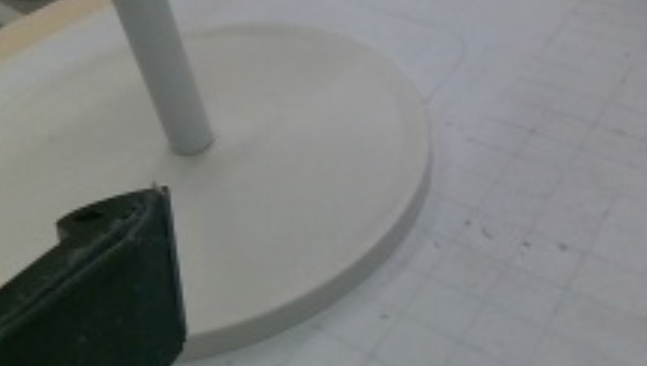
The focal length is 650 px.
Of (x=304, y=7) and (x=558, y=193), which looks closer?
(x=558, y=193)

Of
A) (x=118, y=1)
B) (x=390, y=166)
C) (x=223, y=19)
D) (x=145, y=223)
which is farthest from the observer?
(x=223, y=19)

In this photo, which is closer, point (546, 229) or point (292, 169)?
point (546, 229)

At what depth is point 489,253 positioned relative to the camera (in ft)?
0.81

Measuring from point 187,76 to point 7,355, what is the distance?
8.86 inches

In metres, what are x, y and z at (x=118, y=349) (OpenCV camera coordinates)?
(-0.024, 0.020, 0.082)

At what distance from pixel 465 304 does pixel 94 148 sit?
18.1 centimetres

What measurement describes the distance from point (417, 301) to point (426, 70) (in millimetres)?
152

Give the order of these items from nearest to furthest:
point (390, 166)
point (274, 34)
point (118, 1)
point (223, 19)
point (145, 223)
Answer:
point (145, 223) < point (118, 1) < point (390, 166) < point (274, 34) < point (223, 19)

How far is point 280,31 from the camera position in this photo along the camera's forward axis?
37.1cm

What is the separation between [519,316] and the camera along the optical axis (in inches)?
8.86

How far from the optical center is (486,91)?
1.067ft

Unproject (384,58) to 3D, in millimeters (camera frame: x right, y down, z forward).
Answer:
(33, -65, 339)

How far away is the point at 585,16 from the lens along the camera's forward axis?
1.209ft

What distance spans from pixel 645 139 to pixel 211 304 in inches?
8.00

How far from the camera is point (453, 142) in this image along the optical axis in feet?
0.98

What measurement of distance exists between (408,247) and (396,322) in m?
0.04

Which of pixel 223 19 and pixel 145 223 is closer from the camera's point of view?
pixel 145 223

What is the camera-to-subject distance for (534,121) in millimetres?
303

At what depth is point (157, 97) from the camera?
28.0cm

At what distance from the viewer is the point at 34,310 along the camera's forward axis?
6.8 cm

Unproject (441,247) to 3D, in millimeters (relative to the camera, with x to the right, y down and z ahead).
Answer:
(47, 25, 254)

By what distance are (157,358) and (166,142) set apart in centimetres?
22.5
